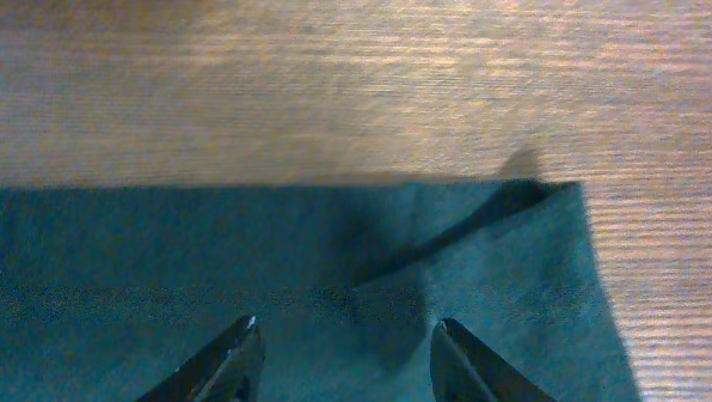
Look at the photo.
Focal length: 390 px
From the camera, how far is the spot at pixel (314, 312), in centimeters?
11.7cm

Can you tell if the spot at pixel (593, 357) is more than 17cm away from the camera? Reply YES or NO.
NO

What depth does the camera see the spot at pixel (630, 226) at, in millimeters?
119mm

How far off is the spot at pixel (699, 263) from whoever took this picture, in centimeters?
11.8cm

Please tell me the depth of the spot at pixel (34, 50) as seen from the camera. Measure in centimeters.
12.5cm

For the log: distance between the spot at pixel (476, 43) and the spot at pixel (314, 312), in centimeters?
9.9cm

